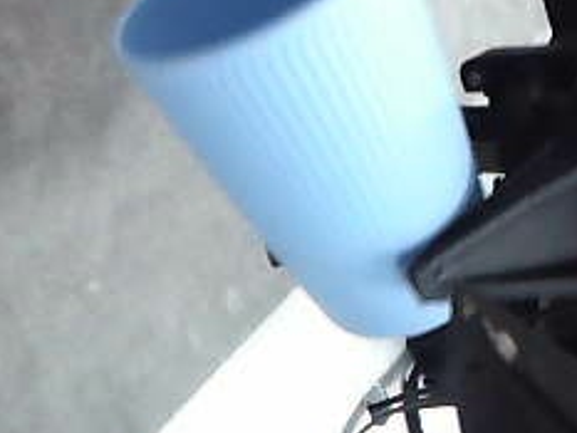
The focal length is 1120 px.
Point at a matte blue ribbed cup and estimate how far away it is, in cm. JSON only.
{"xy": [288, 50], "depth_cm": 23.0}
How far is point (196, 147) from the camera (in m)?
0.26
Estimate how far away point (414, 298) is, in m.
0.27
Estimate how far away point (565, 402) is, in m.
0.10
